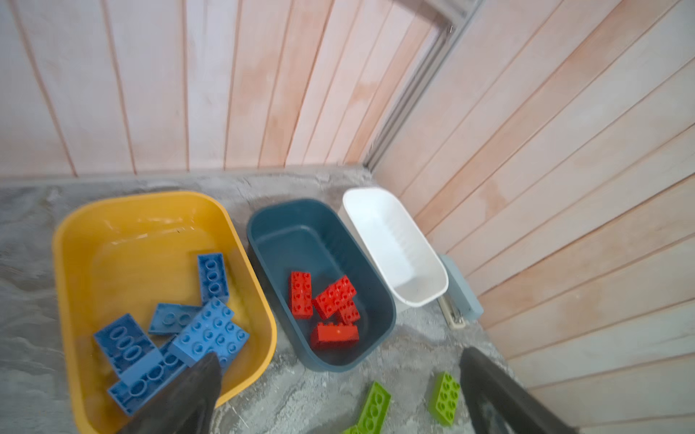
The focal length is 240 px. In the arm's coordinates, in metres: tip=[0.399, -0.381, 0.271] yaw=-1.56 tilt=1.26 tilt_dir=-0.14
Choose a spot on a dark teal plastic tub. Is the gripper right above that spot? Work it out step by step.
Dark teal plastic tub: at (300, 238)
Going straight down, the gripper lands: below the picture
Gap right in the picture ≈ 0.037 m
Gap up in the picture ≈ 0.264 m
Picture right, in the arm's axes = (cos(yaw), sin(yaw)) = (cos(-1.56), sin(-1.56)) = (0.011, -1.000)
Picture up, in the arm's axes = (-sin(yaw), cos(yaw)) = (1.000, 0.011)
Move = gap right * picture right + gap up * picture up = 0.037 * (0.011, -1.000) + 0.264 * (1.000, 0.011) = (0.264, -0.034) m
New position = tip + move = (0.399, -0.381) + (0.264, -0.034) = (0.663, -0.415) m
Distance to move = sqrt(0.264^2 + (-0.034)^2) = 0.266 m
Lined up (within 0.02 m)? 0.266 >= 0.02, so no
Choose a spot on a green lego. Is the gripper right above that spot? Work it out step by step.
Green lego: at (445, 394)
Going straight down, the gripper lands: below the picture
Gap right in the picture ≈ 0.292 m
Gap up in the picture ≈ 0.050 m
Picture right, in the arm's axes = (cos(yaw), sin(yaw)) = (cos(-1.56), sin(-1.56)) = (0.011, -1.000)
Picture up, in the arm's axes = (-sin(yaw), cos(yaw)) = (1.000, 0.011)
Move = gap right * picture right + gap up * picture up = 0.292 * (0.011, -1.000) + 0.050 * (1.000, 0.011) = (0.053, -0.291) m
New position = tip + move = (0.399, -0.381) + (0.053, -0.291) = (0.452, -0.672) m
Distance to move = sqrt(0.053^2 + (-0.291)^2) = 0.296 m
Lined up (within 0.02 m)? 0.296 >= 0.02, so no
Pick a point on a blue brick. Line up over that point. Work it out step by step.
Blue brick: at (129, 348)
Going straight down, the gripper lands: below the picture
Gap right in the picture ≈ -0.124 m
Gap up in the picture ≈ 0.054 m
Picture right, in the arm's axes = (cos(yaw), sin(yaw)) = (cos(-1.56), sin(-1.56)) = (0.011, -1.000)
Picture up, in the arm's axes = (-sin(yaw), cos(yaw)) = (1.000, 0.011)
Move = gap right * picture right + gap up * picture up = -0.124 * (0.011, -1.000) + 0.054 * (1.000, 0.011) = (0.053, 0.125) m
New position = tip + move = (0.399, -0.381) + (0.053, 0.125) = (0.452, -0.256) m
Distance to move = sqrt(0.053^2 + 0.125^2) = 0.136 m
Lined up before moving (within 0.02 m)? 0.136 >= 0.02, so no
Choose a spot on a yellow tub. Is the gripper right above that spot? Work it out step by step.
Yellow tub: at (129, 245)
Going straight down, the gripper lands: below the picture
Gap right in the picture ≈ -0.188 m
Gap up in the picture ≈ 0.176 m
Picture right, in the arm's axes = (cos(yaw), sin(yaw)) = (cos(-1.56), sin(-1.56)) = (0.011, -1.000)
Picture up, in the arm's axes = (-sin(yaw), cos(yaw)) = (1.000, 0.011)
Move = gap right * picture right + gap up * picture up = -0.188 * (0.011, -1.000) + 0.176 * (1.000, 0.011) = (0.174, 0.190) m
New position = tip + move = (0.399, -0.381) + (0.174, 0.190) = (0.573, -0.191) m
Distance to move = sqrt(0.174^2 + 0.190^2) = 0.258 m
Lined up (within 0.02 m)? 0.258 >= 0.02, so no
